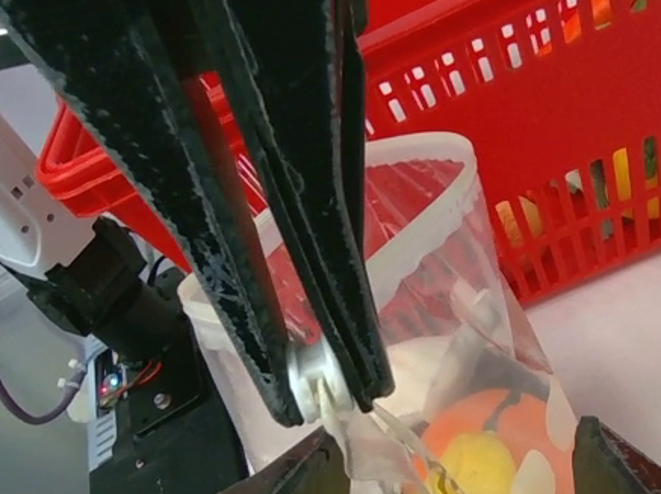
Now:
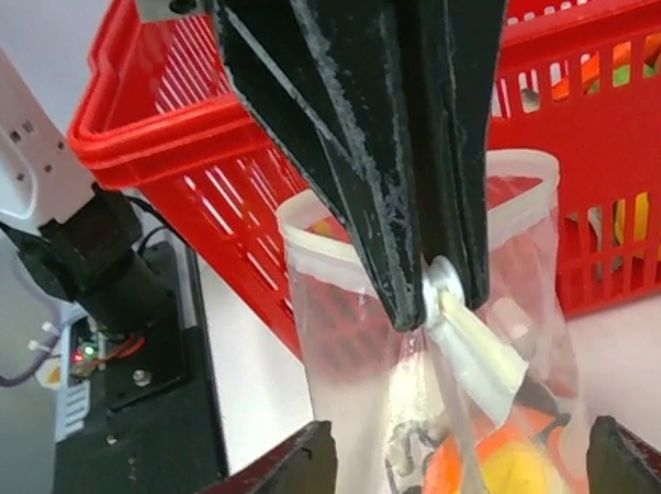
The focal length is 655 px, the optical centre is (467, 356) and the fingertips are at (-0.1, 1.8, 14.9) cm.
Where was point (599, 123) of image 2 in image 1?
[562, 81]
